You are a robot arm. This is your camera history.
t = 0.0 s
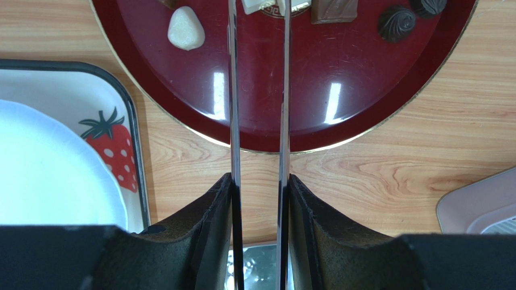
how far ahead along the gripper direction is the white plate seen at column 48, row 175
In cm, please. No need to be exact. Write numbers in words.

six centimetres

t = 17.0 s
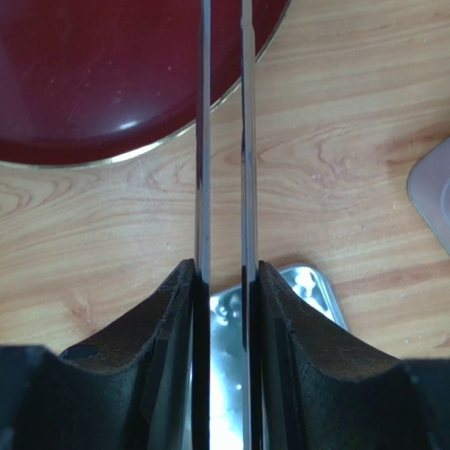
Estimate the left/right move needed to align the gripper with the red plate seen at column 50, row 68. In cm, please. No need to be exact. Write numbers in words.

left eleven centimetres

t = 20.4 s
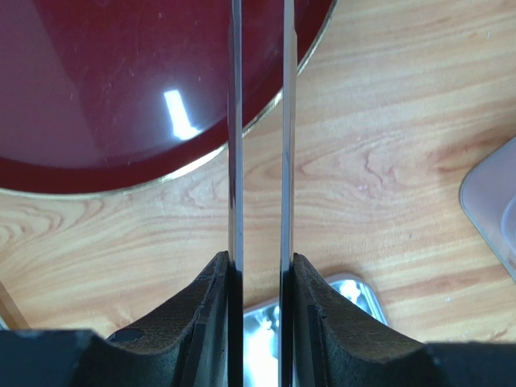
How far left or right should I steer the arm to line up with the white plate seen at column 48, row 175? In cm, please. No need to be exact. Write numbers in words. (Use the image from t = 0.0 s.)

left twenty-one centimetres

